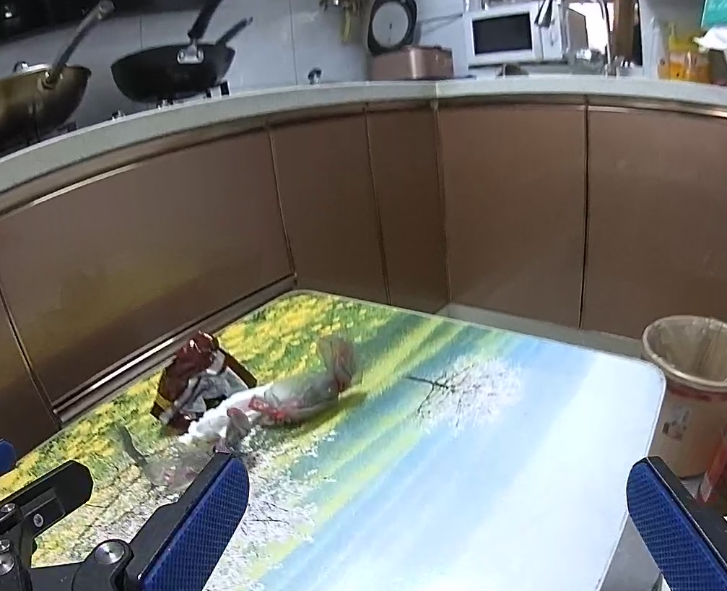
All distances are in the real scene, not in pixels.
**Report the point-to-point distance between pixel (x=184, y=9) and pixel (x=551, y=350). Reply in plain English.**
The real-world distance between pixel (x=184, y=9) and pixel (x=551, y=350) is approximately 138.5 cm.

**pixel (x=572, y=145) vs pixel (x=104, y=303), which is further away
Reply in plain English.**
Of pixel (x=572, y=145) and pixel (x=104, y=303), the one with the larger depth is pixel (x=572, y=145).

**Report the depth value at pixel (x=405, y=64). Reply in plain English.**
The camera is separated from pixel (x=405, y=64) by 148.9 cm.

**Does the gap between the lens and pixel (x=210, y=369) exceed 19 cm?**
Yes.

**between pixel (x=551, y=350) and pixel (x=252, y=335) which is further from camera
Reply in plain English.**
Depth comparison of pixel (x=551, y=350) and pixel (x=252, y=335): the farther is pixel (x=252, y=335).

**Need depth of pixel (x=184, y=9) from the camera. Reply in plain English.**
In this image, the depth of pixel (x=184, y=9) is roughly 109.1 cm.

